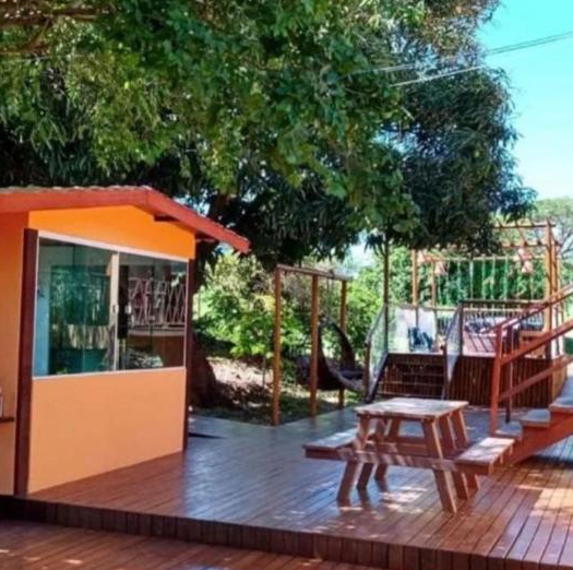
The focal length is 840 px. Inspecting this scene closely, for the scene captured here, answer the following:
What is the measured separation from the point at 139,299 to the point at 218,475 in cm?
172

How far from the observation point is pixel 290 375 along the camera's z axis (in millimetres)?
15525

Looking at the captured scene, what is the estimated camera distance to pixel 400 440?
650 centimetres

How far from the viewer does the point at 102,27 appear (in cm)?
527

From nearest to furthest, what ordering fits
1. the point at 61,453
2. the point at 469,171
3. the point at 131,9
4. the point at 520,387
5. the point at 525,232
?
the point at 131,9 → the point at 61,453 → the point at 520,387 → the point at 469,171 → the point at 525,232

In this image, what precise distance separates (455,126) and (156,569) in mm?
8555

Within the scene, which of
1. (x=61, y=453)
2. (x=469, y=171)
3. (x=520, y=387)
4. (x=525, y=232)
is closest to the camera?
(x=61, y=453)

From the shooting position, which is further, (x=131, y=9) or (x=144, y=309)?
(x=144, y=309)

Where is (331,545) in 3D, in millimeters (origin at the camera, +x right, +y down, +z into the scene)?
(270, 1568, 5043)

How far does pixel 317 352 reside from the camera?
11181 mm

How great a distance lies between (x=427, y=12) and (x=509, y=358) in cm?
612

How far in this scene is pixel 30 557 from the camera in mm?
4918

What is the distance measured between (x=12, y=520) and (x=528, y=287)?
12.1m

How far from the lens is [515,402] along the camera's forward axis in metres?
12.3

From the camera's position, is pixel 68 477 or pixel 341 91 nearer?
pixel 341 91

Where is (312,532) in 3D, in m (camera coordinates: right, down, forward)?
(0.16, 1.52, 5.14)

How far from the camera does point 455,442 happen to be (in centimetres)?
677

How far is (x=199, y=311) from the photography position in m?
15.9

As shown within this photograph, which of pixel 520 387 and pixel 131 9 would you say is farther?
pixel 520 387

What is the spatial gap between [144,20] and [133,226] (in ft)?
8.96

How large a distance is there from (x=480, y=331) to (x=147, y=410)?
6.99 m

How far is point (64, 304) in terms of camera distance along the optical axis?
6516mm

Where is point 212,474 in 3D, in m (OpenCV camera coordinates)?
(-0.62, 1.59, 7.05)
